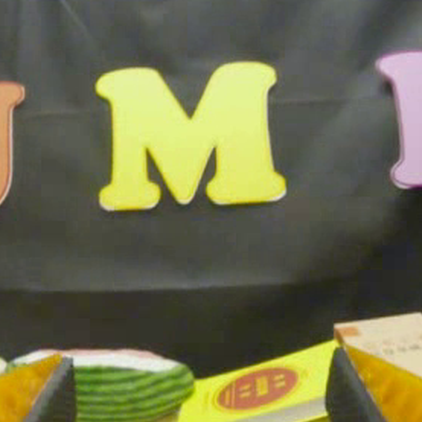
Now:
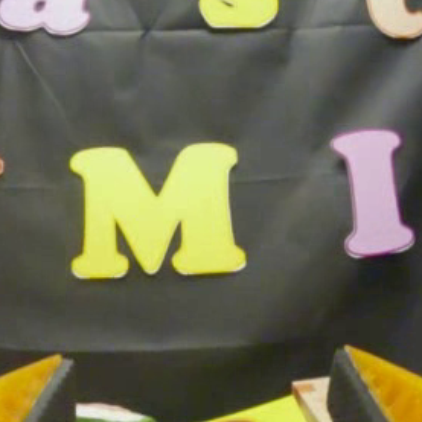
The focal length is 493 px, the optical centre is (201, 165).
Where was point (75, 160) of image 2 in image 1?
[101, 83]
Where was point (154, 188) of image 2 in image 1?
[187, 111]
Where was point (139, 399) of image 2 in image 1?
[173, 343]
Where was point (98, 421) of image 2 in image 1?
[128, 370]
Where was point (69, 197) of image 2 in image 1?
[95, 122]
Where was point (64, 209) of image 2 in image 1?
[91, 136]
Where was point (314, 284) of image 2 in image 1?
[359, 215]
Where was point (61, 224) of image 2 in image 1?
[88, 152]
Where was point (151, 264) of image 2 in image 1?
[184, 193]
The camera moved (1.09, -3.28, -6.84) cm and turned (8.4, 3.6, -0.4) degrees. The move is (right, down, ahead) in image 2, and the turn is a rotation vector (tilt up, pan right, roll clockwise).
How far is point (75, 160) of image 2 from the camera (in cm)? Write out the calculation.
In image 1: (101, 83)
Lens distortion: too large to triangulate
Depth by eye ≈ 98.3 cm
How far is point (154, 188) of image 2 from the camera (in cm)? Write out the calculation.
In image 1: (187, 111)
Lens distortion: too large to triangulate
Depth by eye ≈ 97.9 cm
